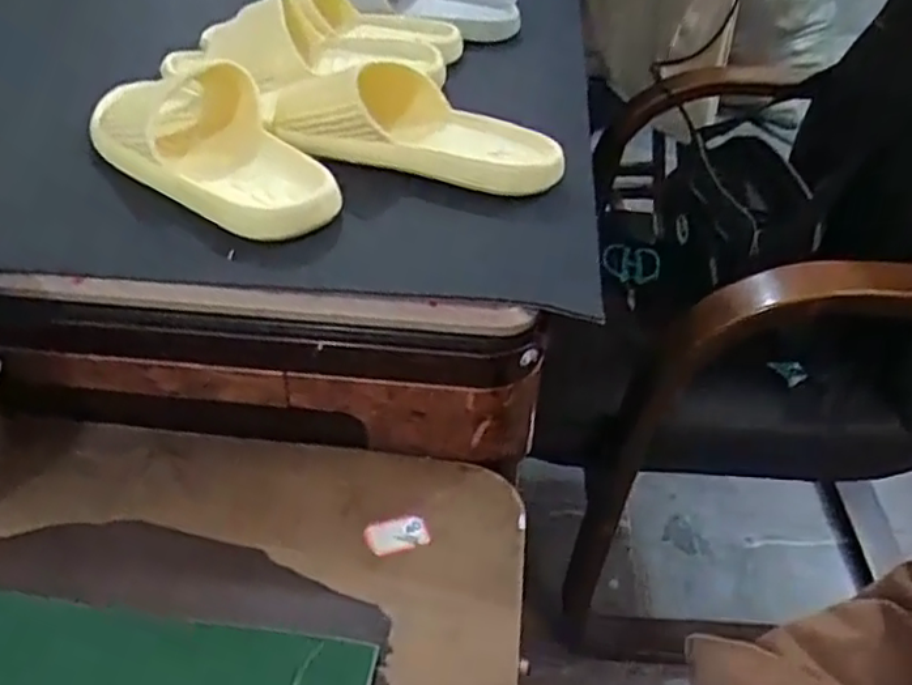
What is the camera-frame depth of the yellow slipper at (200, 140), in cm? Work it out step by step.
Opposite edges: (114, 87), (340, 211)
True size across the view ≈ 18.8 cm
Size in the image = √((340 − 114)² + (211 − 87)²) = 258 px
Focal length ≈ 810 px
Depth = focal length × true size / size in the image = 810 × 18.8 / 258 = 59.0 cm
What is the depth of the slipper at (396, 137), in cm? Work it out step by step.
Opposite edges: (264, 100), (565, 167)
True size across the view ≈ 23.4 cm
Size in the image = √((565 − 264)² + (167 − 100)²) = 308 px
Depth = focal length × true size / size in the image = 810 × 23.4 / 308 = 61.5 cm
